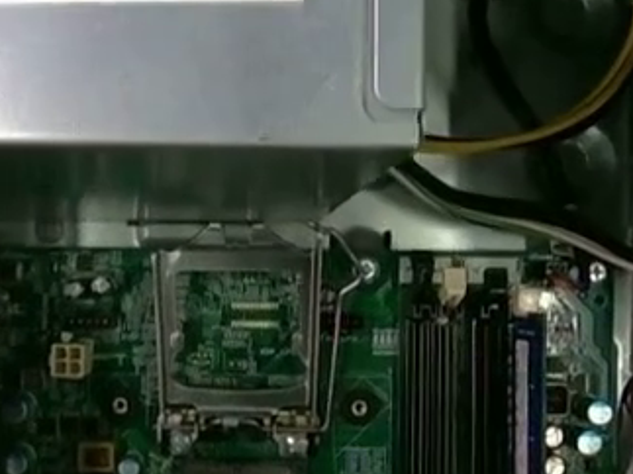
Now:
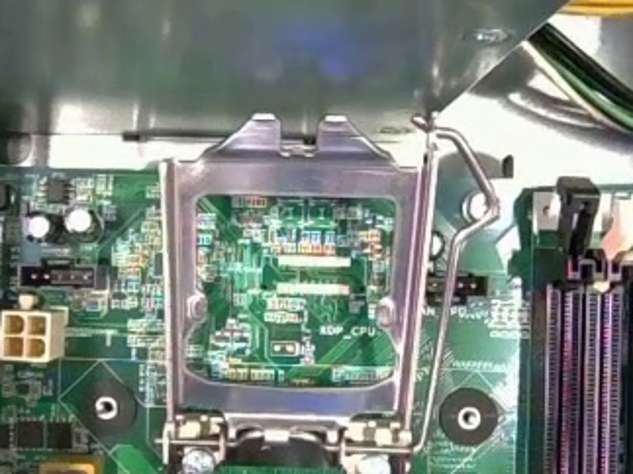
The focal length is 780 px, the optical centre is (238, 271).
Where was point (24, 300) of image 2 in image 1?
[64, 336]
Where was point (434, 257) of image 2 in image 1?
[330, 303]
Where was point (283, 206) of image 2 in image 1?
[232, 272]
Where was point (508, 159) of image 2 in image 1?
[387, 232]
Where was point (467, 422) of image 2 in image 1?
[358, 410]
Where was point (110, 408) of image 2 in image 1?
[123, 405]
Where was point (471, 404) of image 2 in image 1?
[360, 398]
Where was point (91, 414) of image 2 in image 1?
[110, 410]
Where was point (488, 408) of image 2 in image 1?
[373, 401]
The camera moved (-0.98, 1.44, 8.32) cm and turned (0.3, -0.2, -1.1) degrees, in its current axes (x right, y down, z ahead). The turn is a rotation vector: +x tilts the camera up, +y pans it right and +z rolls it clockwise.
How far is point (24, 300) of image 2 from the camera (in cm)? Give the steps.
Match in image 1: (64, 336)
Lens distortion: small
With the camera's turn undone = (64, 336) rotated by (-0.3, 0.2, 1.1) degrees = (66, 337)
Shift in x = 66 - 24 = 42 px
Pixels from centre = 66 - 238 = -172 px
Depth = (focal length × move right - pixels from centre × move ahead) / shift = (780 × (-0.98) - (-172) × 8.32) / 42 = (-764.4 - (-1431.04)) / 42 = 666.64 / 42 = 15.9 cm
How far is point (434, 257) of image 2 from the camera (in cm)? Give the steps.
Match in image 1: (330, 303)
Lens distortion: small
With the camera's turn undone = (330, 303) rotated by (-0.3, 0.2, 1.1) degrees = (332, 309)
Shift in x = 332 - 434 = -102 px
Pixels from centre = 332 - 238 = 94 px
Depth = (focal length × move right - pixels from centre × move ahead) / shift = (780 × (-0.98) - 94 × 8.32) / (-102) = (-764.4 - 782.08) / (-102) = -1546.48 / (-102) = 15.2 cm
